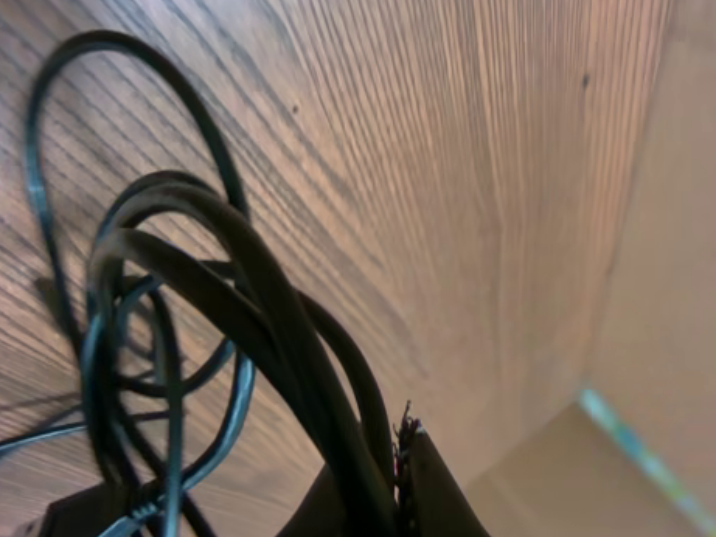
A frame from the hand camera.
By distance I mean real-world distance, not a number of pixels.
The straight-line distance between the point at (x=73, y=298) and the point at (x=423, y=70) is twenty centimetres.
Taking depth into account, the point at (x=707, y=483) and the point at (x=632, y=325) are thirty centimetres apart.
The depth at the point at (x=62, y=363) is twenty-seven centimetres.
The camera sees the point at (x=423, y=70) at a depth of twenty-six centimetres.
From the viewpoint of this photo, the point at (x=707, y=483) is seventy centimetres away.
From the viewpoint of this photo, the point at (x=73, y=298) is twenty-four centimetres away.
